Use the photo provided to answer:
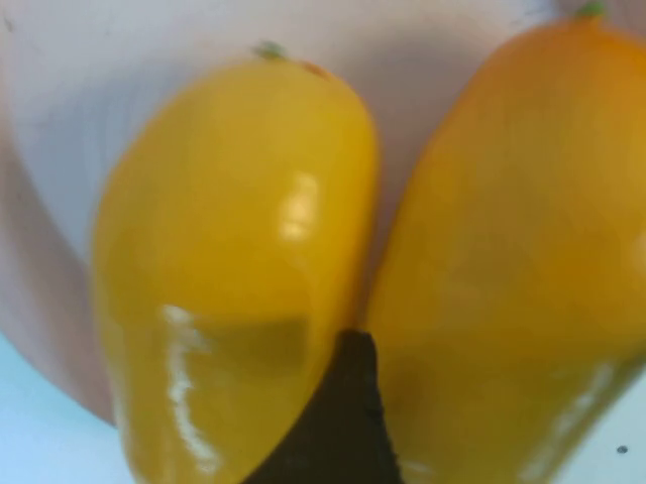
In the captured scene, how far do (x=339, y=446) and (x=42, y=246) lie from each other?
0.146 m

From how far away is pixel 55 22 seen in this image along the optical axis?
164 mm

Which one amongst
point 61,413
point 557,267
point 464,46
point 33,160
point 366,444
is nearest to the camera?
point 366,444

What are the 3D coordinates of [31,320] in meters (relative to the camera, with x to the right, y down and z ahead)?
(-0.086, 0.021, 0.184)

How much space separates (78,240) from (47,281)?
0.053ft

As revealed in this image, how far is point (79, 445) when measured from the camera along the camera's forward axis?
0.217 m

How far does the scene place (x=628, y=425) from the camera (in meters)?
0.191

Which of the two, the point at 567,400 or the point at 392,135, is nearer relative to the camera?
the point at 567,400

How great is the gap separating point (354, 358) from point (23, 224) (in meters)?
0.130

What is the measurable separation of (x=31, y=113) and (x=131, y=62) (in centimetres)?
3.4

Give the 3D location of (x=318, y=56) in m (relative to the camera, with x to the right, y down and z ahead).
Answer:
(0.000, -0.051, 0.160)

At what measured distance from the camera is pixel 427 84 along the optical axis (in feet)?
0.522

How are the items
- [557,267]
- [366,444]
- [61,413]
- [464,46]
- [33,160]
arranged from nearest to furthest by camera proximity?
[366,444] < [557,267] < [464,46] < [33,160] < [61,413]

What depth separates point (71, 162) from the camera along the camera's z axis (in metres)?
0.178

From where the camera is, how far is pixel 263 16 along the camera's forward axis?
15.8 cm

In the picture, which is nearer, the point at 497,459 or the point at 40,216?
the point at 497,459

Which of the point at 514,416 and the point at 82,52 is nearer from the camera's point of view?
the point at 514,416

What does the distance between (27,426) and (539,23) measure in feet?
0.677

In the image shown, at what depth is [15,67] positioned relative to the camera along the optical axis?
0.554 feet

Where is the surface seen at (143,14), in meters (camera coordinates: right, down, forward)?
(-0.046, -0.062, 0.161)

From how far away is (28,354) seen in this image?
18.4 cm

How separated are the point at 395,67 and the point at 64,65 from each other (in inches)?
3.54

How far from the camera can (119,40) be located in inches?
6.45
